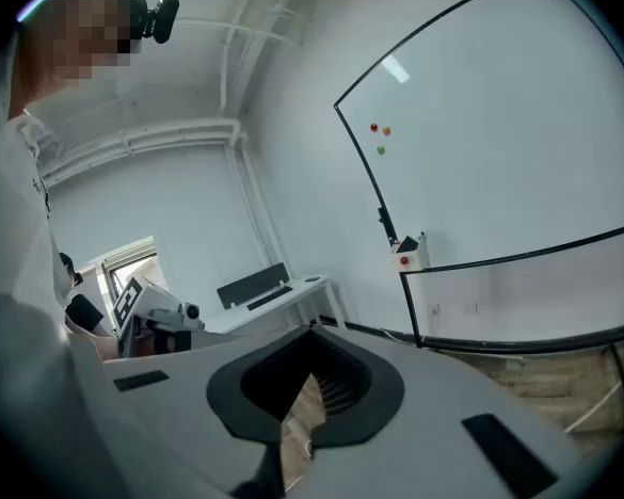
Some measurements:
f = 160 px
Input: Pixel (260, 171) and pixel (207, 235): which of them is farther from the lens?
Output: pixel (260, 171)
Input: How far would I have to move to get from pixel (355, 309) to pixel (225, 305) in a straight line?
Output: 1.33 m
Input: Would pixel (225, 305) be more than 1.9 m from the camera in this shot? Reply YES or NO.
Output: NO
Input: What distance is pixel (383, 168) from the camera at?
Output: 0.60 m
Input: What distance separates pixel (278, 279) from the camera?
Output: 1.83 m
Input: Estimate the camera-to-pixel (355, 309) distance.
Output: 1.58 m
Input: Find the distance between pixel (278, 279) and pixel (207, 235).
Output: 0.95 m
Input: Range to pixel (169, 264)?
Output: 1.33 m
